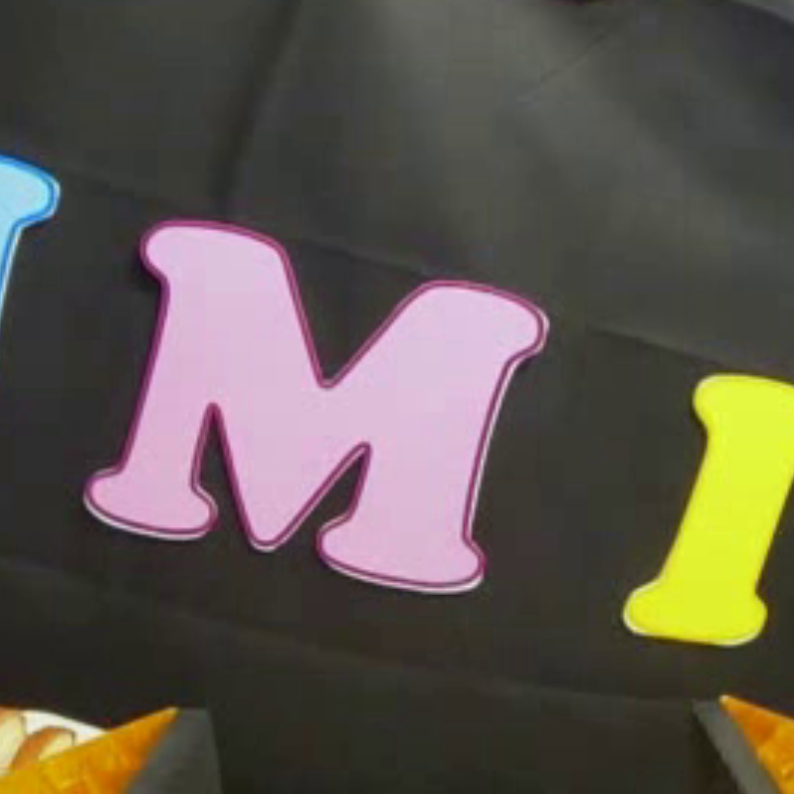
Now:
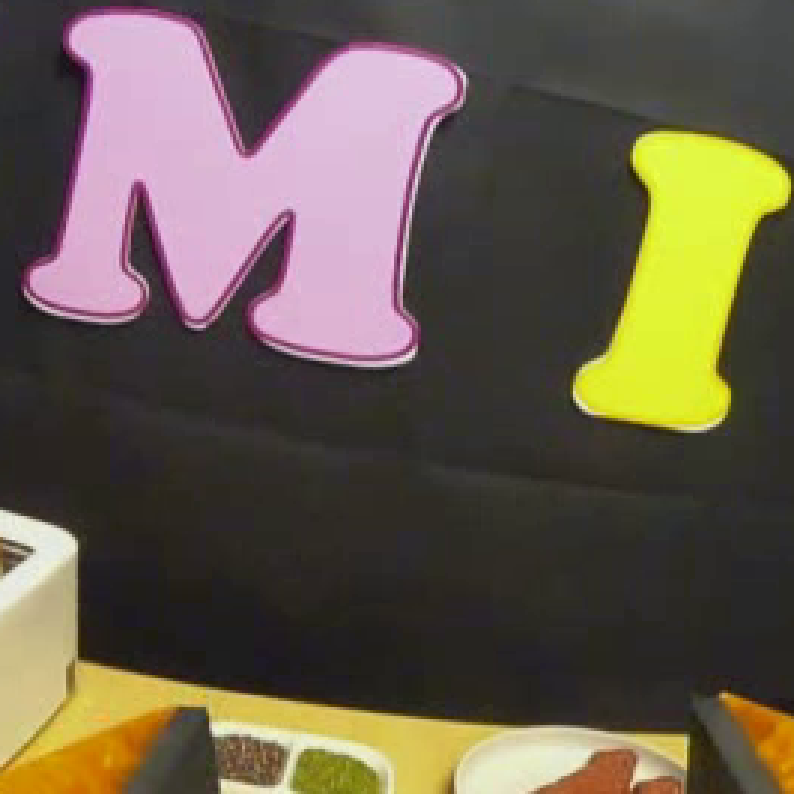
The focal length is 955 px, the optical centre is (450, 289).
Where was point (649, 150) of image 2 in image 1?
[711, 392]
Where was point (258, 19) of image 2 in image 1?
[341, 243]
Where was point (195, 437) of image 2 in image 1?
[256, 649]
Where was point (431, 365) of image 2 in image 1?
[493, 591]
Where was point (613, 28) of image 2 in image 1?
[683, 269]
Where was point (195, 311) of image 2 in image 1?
[264, 534]
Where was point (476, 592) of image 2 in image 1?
[518, 792]
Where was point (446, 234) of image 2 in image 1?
[517, 471]
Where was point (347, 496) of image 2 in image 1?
[403, 708]
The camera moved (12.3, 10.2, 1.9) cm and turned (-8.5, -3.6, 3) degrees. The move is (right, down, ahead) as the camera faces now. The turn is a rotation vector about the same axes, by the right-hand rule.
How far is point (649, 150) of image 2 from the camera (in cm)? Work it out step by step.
Same point in image 1: (711, 392)
Lens distortion: too large to triangulate
Depth ≈ 83.5 cm
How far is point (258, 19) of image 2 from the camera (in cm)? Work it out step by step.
Same point in image 1: (341, 243)
Lens distortion: too large to triangulate
Depth ≈ 79.0 cm
